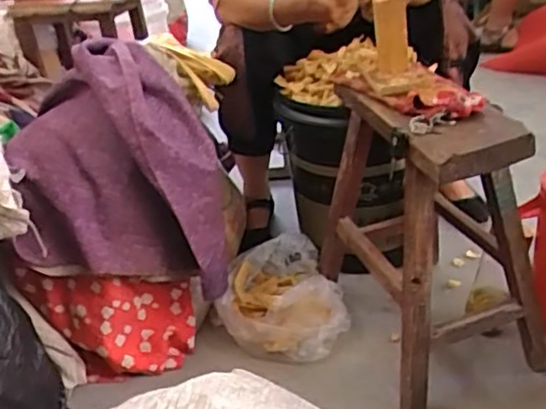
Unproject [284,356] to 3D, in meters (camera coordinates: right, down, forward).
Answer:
(0.020, 0.264, 1.165)

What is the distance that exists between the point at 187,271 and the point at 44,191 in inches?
10.61

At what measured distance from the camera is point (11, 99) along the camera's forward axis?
6.275 ft

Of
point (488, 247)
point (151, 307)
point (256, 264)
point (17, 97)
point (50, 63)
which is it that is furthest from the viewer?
point (50, 63)

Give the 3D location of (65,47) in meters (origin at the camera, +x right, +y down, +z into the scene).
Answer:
(-0.673, -0.508, 2.165)

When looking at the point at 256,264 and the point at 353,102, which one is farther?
the point at 256,264

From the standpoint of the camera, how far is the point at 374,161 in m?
1.238

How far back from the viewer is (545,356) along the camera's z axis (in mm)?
1060

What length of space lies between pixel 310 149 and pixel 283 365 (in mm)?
409

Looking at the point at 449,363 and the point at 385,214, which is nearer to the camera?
the point at 449,363

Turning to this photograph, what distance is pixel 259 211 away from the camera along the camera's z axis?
1498 mm

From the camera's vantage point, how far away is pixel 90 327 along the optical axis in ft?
3.732

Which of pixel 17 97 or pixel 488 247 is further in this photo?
pixel 17 97

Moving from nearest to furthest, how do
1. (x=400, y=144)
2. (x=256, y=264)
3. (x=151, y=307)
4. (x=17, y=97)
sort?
(x=400, y=144)
(x=151, y=307)
(x=256, y=264)
(x=17, y=97)

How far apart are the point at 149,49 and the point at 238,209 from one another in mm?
392

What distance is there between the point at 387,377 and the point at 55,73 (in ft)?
5.005

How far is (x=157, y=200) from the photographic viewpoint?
1.094 metres

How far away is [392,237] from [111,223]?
537 mm

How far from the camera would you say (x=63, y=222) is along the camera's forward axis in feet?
3.625

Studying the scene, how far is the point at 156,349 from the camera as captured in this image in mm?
1181

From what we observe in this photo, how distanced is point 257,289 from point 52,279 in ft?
1.251

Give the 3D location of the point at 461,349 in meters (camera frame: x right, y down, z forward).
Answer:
(0.314, 0.242, 1.112)

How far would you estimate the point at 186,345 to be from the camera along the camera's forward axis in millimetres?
1197
